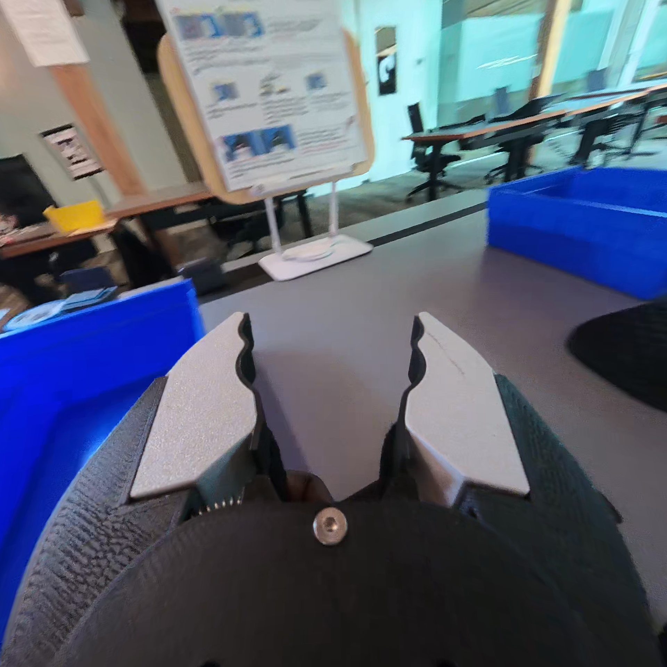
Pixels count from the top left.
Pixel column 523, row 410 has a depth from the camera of 3.0 in.
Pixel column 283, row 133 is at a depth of 19.0 in.
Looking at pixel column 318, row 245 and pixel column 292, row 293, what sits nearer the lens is pixel column 292, row 293.
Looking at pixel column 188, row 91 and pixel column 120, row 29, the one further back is pixel column 120, row 29.
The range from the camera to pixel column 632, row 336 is 10.9 in.
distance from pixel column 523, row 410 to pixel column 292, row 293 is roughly 17.8 in
